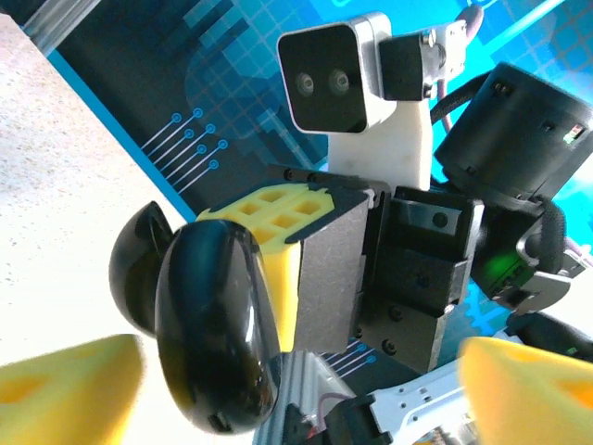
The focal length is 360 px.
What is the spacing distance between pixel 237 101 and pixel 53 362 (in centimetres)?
64.5

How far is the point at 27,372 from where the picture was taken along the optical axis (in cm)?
6.9

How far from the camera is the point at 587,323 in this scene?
323 millimetres

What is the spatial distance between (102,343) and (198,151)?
64.9cm

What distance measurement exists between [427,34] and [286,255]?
93 mm

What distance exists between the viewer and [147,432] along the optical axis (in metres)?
0.346

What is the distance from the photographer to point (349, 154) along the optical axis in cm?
16.6

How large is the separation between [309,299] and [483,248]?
16.2 cm

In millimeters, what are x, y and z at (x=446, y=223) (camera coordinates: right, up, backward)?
(56, -1, -135)

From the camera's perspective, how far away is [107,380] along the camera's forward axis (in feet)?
0.257

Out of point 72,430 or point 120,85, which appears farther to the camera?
point 120,85

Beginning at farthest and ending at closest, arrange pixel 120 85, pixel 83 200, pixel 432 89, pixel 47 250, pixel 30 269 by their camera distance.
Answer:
pixel 120 85, pixel 83 200, pixel 47 250, pixel 30 269, pixel 432 89

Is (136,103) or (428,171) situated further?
(136,103)

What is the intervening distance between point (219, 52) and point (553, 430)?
696 millimetres

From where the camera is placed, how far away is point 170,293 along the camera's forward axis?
0.207 ft

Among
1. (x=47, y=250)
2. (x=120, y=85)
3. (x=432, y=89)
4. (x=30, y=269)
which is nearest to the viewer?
(x=432, y=89)

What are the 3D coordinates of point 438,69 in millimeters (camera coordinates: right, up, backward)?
(54, 58, -137)

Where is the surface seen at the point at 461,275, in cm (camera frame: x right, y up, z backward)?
(6.2, -2.0, -13.4)

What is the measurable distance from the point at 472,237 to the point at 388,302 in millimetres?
40

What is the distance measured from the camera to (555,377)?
0.226ft

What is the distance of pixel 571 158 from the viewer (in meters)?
0.187

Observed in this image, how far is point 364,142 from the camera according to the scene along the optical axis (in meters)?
0.158
